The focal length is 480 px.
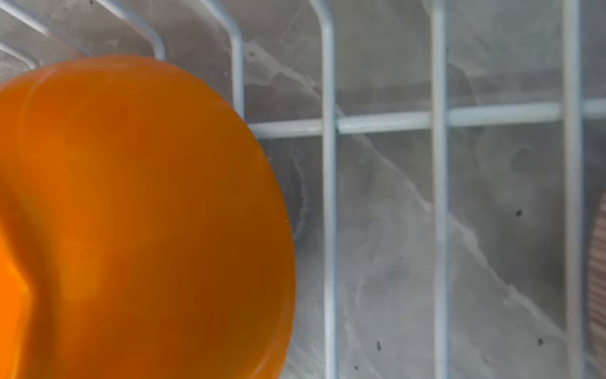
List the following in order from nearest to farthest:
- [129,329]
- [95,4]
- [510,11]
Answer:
[129,329]
[510,11]
[95,4]

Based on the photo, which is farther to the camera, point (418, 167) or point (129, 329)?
point (418, 167)

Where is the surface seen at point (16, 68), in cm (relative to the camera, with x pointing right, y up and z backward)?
(-12.1, 4.8, -18.7)

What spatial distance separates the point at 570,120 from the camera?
0.429 ft

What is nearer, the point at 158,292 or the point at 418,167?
the point at 158,292

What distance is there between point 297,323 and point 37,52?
14.4 centimetres

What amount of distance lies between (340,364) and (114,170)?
0.304 ft

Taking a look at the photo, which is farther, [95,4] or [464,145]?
[95,4]

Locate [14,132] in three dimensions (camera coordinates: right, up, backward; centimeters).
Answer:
(-5.8, 1.1, -9.0)

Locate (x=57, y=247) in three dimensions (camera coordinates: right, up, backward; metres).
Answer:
(-0.045, -0.010, -0.083)

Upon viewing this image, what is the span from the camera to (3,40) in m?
0.19

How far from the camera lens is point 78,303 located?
0.08 meters

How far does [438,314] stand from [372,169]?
0.136 ft

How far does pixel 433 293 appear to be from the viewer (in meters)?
0.14

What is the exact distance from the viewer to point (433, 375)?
5.58 inches

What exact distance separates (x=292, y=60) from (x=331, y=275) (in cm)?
6.3

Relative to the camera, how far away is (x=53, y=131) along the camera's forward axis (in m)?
0.09

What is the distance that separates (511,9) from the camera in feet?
0.44

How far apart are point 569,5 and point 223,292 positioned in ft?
0.35

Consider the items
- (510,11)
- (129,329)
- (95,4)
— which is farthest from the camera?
(95,4)

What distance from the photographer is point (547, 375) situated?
134mm

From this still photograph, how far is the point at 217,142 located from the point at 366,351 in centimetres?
7.8

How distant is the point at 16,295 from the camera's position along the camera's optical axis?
79mm
